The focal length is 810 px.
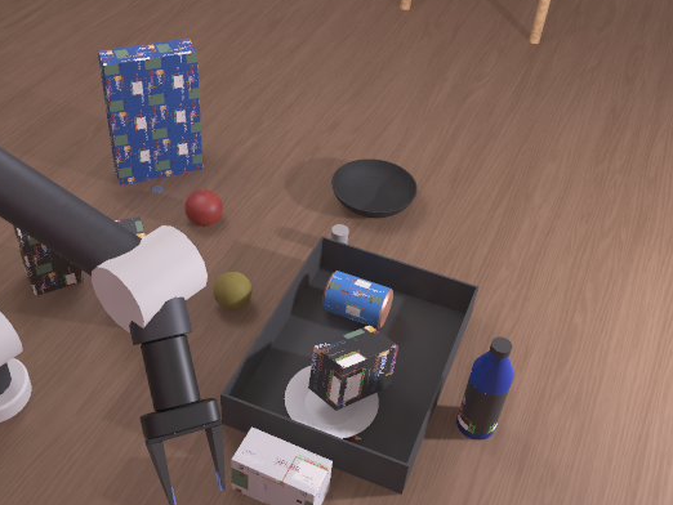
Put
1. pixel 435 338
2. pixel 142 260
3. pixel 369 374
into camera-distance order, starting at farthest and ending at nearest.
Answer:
pixel 435 338 → pixel 369 374 → pixel 142 260

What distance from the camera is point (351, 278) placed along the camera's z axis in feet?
4.66

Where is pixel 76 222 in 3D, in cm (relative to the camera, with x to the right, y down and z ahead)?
(-29.0, -3.4, 90.5)

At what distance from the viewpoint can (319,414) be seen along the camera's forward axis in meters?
1.29

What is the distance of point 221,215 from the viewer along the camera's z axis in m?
1.60

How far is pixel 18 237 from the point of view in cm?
135.9

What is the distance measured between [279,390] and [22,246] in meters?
0.49

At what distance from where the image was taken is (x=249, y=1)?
2.32 meters

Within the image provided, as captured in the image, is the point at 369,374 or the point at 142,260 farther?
the point at 369,374

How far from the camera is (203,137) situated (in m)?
1.83

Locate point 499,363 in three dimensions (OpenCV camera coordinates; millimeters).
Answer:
(237, 162, 1181)

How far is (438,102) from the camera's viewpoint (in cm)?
200.2

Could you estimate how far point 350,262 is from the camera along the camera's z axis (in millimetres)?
1509

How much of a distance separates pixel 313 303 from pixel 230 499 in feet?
1.36

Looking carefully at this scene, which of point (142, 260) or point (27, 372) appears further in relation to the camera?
point (27, 372)

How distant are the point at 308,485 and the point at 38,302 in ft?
2.05

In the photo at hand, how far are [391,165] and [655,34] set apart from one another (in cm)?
110.1
